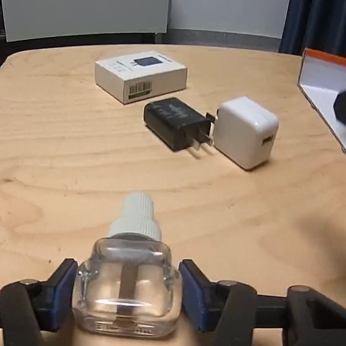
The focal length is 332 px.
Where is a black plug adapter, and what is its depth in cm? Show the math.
Location: (174, 122)
Endpoints: (143, 109), (210, 141)
Size in pixels = √((210 − 143)² + (141 − 109)²) = 74 px
Real size ≈ 5.9 cm
Distance from the camera = focal length × real size ÷ size in pixels = 332 × 5.9 ÷ 74 = 26.5 cm
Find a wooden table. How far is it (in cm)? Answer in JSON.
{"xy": [42, 165], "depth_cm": 23.7}
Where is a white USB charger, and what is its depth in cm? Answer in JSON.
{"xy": [248, 131], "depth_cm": 21.8}
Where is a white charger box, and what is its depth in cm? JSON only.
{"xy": [141, 75], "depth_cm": 29.6}
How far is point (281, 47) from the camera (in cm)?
154.7
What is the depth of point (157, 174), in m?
0.23
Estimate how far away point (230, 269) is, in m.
0.17
